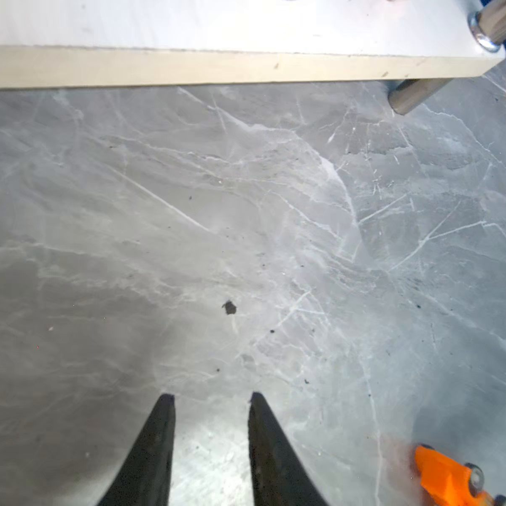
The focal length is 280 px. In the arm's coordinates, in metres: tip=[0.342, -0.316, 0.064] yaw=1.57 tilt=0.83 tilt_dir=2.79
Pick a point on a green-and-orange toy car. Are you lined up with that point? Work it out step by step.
Green-and-orange toy car: pixel (450, 482)
Where the gripper would land if lowered vertically: (174, 390)
Gap right in the image ≈ 0.151 m
Gap up in the image ≈ -0.049 m
Image right, in the arm's axes = (cos(yaw), sin(yaw)) = (cos(1.57), sin(1.57)) = (0.001, 1.000)
Image up, in the arm's axes = (-sin(yaw), cos(yaw)) = (-1.000, 0.001)
Move = gap right * image right + gap up * image up = 0.151 * (0.001, 1.000) + (-0.049) * (-1.000, 0.001) = (0.049, 0.151) m
New position = tip + move = (0.342, -0.316) + (0.049, 0.151) = (0.391, -0.165) m
Length of the move = sqrt(0.049^2 + 0.151^2) = 0.159 m
Lined up (within 0.02 m)? 0.159 >= 0.02, so no
